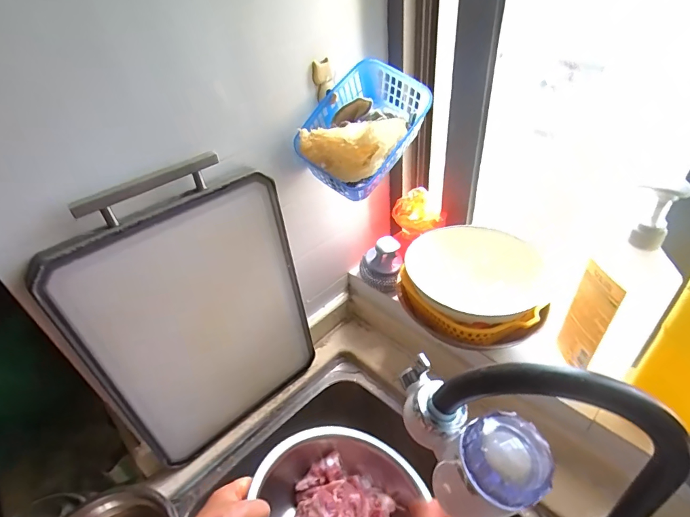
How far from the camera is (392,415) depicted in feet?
2.32

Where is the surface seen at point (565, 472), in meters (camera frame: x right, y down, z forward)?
(0.303, 0.295, 0.545)

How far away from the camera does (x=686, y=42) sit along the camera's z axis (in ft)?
2.34

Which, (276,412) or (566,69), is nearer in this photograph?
(276,412)

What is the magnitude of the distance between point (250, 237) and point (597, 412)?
1.586 ft

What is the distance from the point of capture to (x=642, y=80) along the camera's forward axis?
0.77m

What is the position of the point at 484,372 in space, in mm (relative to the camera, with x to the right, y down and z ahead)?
(108, 89, 308)

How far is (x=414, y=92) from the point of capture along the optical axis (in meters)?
0.52

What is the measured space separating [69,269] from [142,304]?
0.294ft

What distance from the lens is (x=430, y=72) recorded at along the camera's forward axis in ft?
2.06

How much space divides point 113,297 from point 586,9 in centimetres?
88.3

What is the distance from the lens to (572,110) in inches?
31.89

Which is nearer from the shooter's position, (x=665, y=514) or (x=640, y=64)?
(x=665, y=514)

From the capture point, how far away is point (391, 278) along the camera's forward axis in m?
0.68

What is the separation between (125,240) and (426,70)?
1.627ft

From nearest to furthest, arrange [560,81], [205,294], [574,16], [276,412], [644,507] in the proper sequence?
[644,507], [205,294], [276,412], [574,16], [560,81]

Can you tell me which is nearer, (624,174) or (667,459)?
(667,459)

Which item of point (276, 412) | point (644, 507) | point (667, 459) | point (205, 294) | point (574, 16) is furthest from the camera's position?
point (574, 16)

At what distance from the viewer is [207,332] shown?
51.1 cm

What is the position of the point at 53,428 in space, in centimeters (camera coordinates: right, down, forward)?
(-42.0, 24.6, 57.3)

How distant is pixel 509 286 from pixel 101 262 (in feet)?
1.75

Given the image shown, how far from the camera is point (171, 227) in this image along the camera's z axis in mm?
427

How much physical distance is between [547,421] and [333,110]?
0.50 metres
